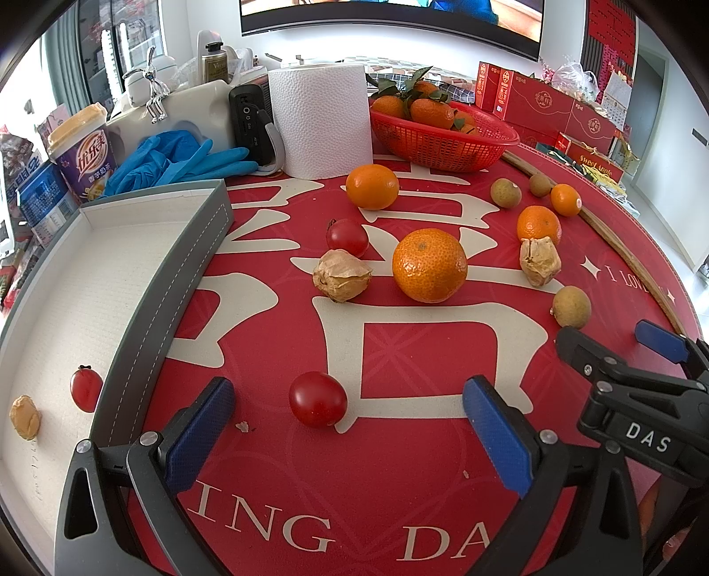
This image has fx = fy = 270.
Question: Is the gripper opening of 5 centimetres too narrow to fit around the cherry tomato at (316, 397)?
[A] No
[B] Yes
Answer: A

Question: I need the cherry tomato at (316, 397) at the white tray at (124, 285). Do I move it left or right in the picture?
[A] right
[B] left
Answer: B

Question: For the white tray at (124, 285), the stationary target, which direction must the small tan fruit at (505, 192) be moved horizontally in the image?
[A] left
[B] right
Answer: A

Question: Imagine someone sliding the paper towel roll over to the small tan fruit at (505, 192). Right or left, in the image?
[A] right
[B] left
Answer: A

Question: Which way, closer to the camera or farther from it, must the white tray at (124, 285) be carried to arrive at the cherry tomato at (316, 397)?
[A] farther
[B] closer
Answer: B

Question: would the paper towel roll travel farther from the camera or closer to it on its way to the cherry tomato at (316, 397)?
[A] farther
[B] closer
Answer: B

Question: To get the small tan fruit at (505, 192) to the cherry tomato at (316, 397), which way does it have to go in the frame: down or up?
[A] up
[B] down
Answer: B

